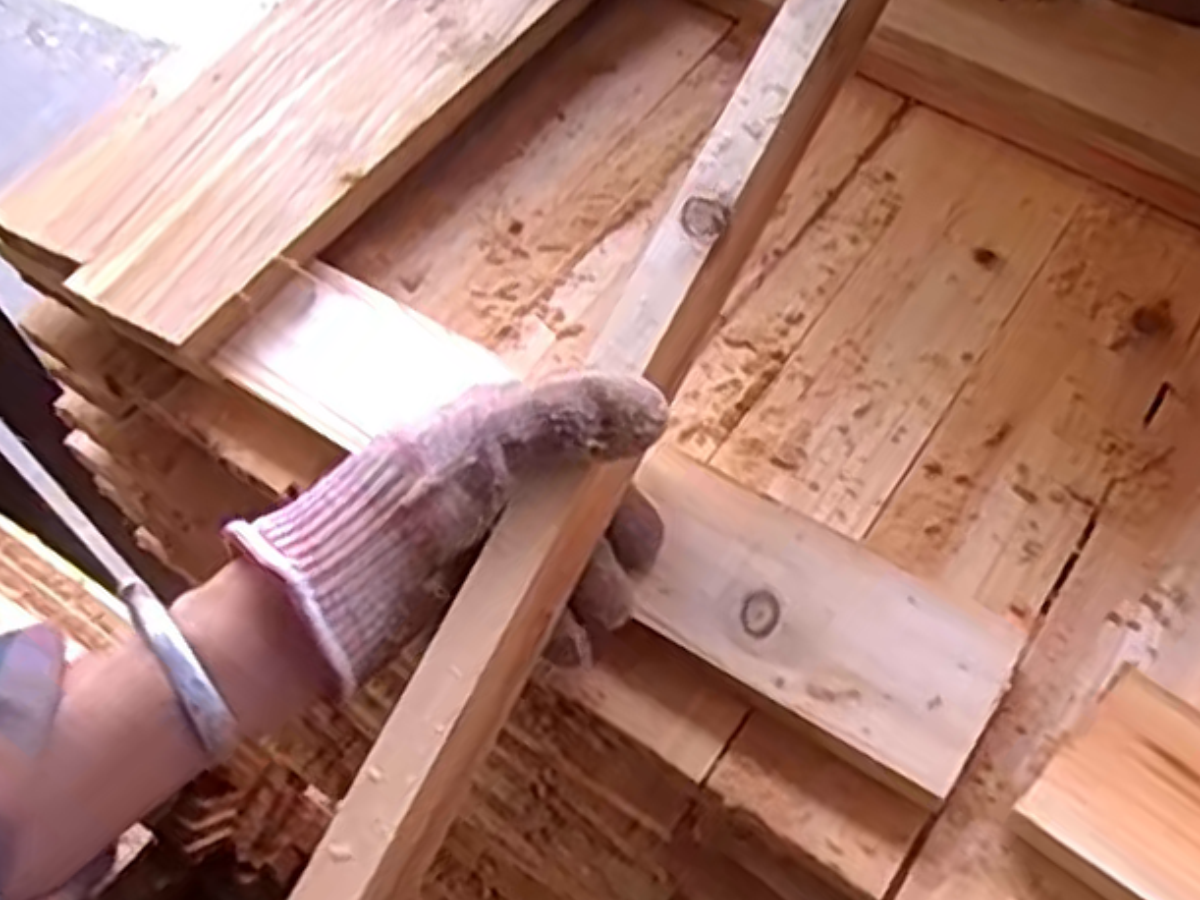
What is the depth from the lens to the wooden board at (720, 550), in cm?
48.3
